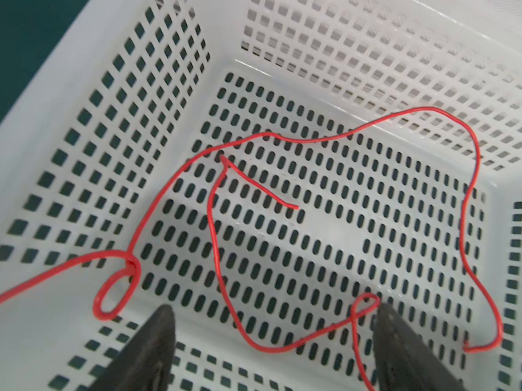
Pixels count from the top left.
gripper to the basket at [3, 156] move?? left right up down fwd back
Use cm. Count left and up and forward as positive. [10.6, 3.3, 4.7]
